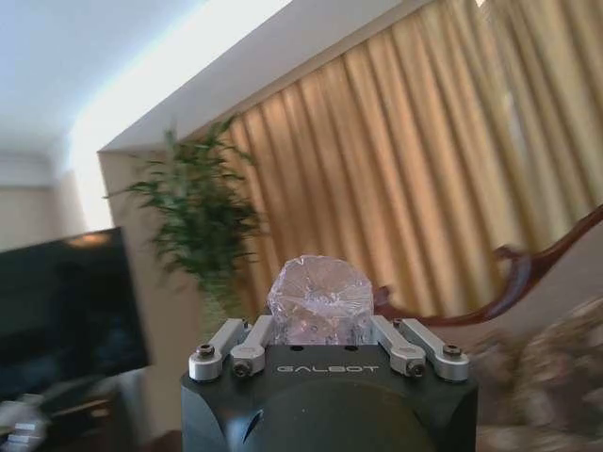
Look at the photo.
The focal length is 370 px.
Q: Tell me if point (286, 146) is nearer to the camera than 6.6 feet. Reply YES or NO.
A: NO.
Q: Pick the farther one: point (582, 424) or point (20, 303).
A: Point (20, 303).
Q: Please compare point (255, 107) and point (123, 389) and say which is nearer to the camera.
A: Point (123, 389).
